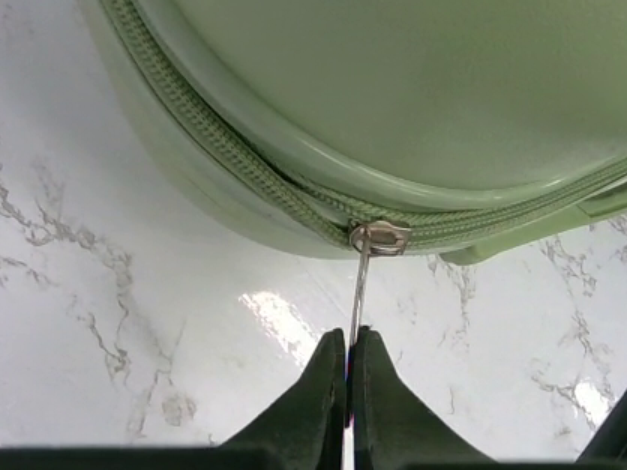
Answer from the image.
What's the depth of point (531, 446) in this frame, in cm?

28.9 cm

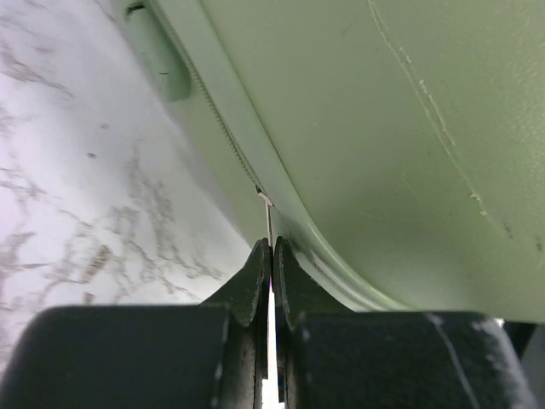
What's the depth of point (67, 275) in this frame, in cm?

20.3 cm

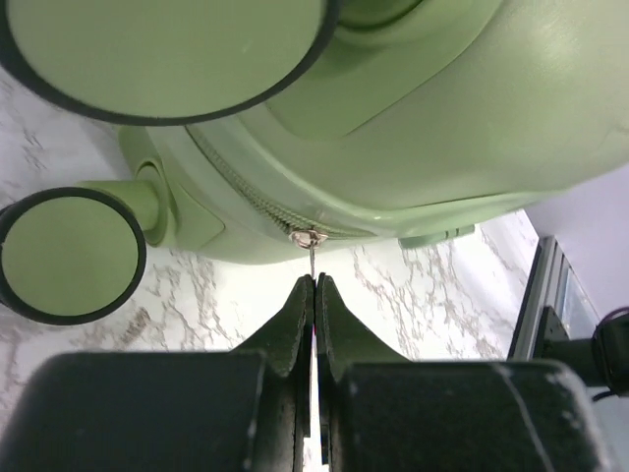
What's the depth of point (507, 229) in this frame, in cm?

60.3 cm

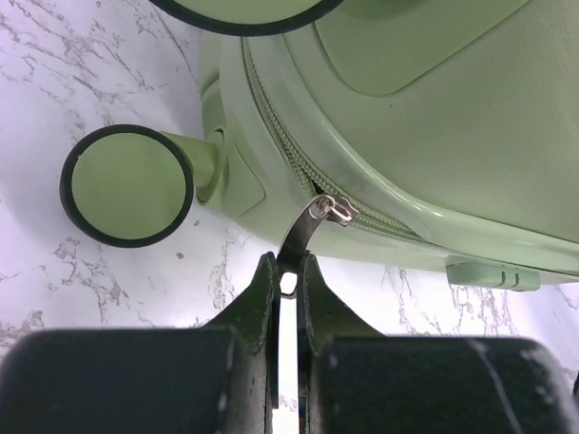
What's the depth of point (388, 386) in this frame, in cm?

3.1 cm

